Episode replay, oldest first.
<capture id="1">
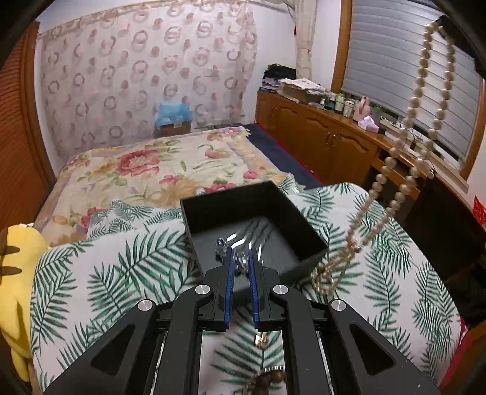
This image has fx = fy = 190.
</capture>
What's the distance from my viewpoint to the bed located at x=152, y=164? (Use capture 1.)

~90.2 centimetres

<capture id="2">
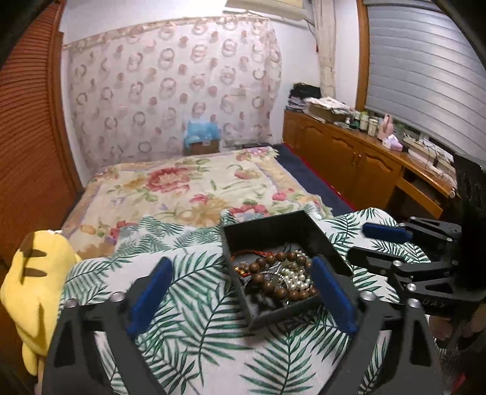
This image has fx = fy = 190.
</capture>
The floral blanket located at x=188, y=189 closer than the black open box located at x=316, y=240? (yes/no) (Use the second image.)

no

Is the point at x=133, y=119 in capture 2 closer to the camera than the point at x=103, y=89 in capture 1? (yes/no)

no

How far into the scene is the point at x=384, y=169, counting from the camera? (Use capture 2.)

~101.4 centimetres

